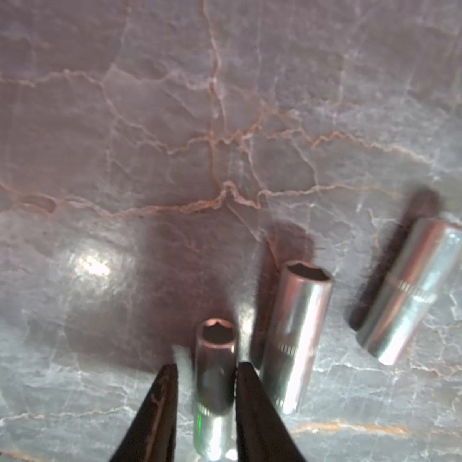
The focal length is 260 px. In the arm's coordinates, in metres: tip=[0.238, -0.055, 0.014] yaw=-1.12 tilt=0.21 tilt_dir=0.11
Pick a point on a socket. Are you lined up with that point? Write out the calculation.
Socket: pixel (216, 351)
Where the gripper would land: (206, 375)
Error right in the picture ≈ 0.002 m
Error up in the picture ≈ 0.016 m
Picture right, in the arm's axes = (cos(yaw), sin(yaw)) = (cos(-1.12), sin(-1.12)) = (0.436, -0.900)
Picture up, in the arm's axes = (-sin(yaw), cos(yaw)) = (0.900, 0.436)
Move = error right * picture right + error up * picture up = 0.002 * (0.436, -0.900) + 0.016 * (0.900, 0.436) = (0.015, 0.005) m
Target = tip + move = (0.238, -0.055) + (0.015, 0.005) = (0.253, -0.050) m
Length of the move = sqrt(0.015^2 + 0.005^2) = 0.016 m
Lined up (within 0.02 m)? 0.016 < 0.02, so yes
